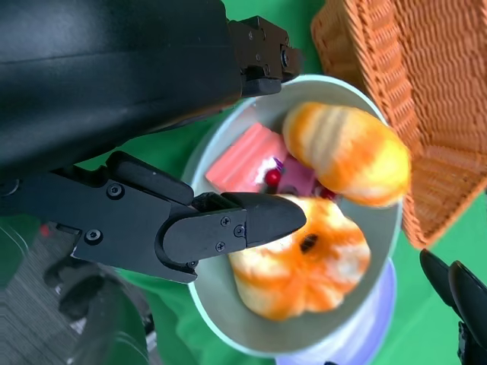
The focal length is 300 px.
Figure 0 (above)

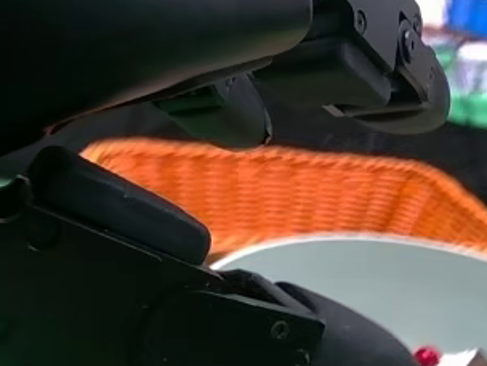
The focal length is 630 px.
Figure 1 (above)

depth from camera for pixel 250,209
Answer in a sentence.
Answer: The range from the camera to pixel 250,209 is 0.519 m.
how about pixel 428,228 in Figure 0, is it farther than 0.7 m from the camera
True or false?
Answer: False
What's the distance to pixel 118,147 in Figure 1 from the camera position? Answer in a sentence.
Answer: The z-distance from the camera to pixel 118,147 in Figure 1 is 0.506 m.
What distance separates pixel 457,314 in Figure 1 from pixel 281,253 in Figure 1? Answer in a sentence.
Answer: The actual distance between pixel 457,314 in Figure 1 and pixel 281,253 in Figure 1 is close to 0.105 m.
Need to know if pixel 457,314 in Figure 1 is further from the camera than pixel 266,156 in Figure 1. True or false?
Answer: False
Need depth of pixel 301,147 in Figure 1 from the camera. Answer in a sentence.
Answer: The depth of pixel 301,147 in Figure 1 is 1.046 m.
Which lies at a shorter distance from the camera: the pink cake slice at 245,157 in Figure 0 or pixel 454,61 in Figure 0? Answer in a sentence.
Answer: For the pink cake slice at 245,157 in Figure 0 versus pixel 454,61 in Figure 0, closer to the camera is the pink cake slice at 245,157 in Figure 0.
